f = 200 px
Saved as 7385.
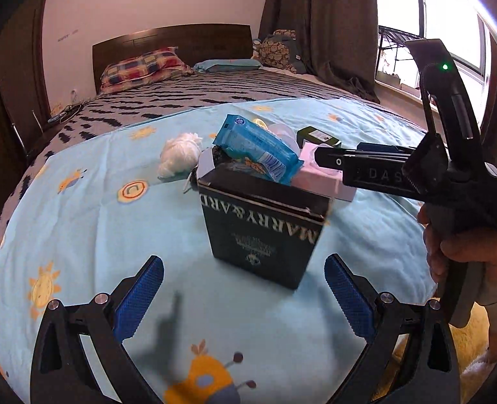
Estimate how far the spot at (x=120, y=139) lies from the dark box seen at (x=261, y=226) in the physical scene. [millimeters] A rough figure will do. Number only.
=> 392
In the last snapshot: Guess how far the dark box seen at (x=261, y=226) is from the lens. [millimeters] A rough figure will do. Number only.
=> 103
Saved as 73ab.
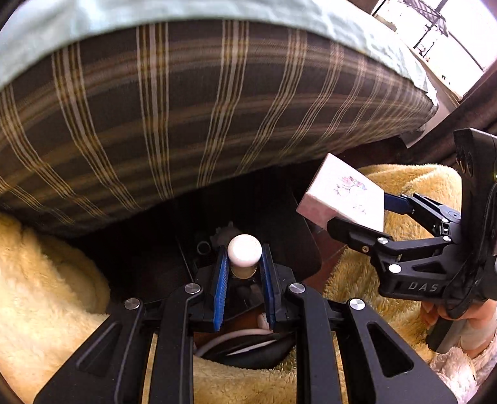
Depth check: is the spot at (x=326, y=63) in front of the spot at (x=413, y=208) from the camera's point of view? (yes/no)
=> yes
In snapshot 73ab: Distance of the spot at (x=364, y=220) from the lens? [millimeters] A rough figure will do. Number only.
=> 136
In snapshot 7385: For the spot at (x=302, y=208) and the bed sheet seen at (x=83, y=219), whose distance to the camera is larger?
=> bed sheet seen at (x=83, y=219)
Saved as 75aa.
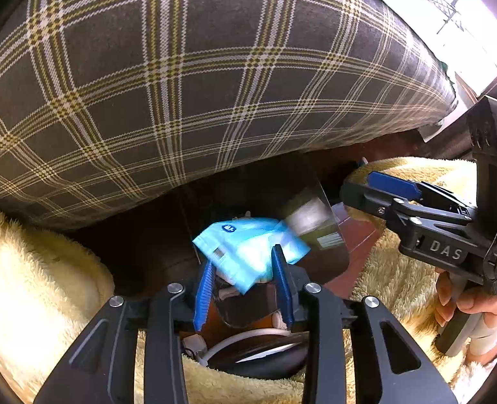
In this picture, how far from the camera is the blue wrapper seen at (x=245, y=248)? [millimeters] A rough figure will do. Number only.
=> 104
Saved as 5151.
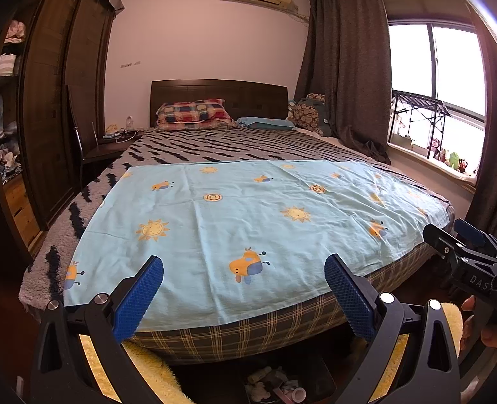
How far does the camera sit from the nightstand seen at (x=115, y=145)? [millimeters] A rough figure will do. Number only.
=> 1260
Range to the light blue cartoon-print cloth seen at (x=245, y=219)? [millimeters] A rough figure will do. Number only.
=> 375
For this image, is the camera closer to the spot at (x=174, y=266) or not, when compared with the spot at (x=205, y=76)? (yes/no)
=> yes
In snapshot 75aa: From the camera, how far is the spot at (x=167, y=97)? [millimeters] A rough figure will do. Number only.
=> 71
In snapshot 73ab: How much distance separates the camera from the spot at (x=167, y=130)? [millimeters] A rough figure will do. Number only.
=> 105
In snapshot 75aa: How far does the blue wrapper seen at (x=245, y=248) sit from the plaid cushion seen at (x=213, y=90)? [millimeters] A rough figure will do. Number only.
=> 80
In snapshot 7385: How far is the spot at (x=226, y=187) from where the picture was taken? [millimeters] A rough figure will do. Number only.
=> 102
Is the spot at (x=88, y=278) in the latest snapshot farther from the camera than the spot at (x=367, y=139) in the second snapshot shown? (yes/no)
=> no
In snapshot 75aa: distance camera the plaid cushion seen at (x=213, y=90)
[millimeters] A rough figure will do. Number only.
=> 78
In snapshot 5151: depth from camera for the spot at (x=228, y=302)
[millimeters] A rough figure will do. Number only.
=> 224
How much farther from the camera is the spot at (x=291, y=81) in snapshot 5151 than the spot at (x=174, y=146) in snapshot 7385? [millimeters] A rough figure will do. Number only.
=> 1752
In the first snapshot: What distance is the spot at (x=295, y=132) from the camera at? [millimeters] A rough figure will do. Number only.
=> 329
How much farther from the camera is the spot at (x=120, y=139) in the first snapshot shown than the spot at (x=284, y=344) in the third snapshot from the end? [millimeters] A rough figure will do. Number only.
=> 92
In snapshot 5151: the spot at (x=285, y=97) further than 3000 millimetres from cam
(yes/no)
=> no
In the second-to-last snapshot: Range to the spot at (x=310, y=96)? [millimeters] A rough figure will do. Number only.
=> 103
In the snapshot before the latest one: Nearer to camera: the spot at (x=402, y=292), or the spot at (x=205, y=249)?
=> spot at (x=205, y=249)
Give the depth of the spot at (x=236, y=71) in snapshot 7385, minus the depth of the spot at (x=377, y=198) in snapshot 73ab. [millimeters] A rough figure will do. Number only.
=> 1165
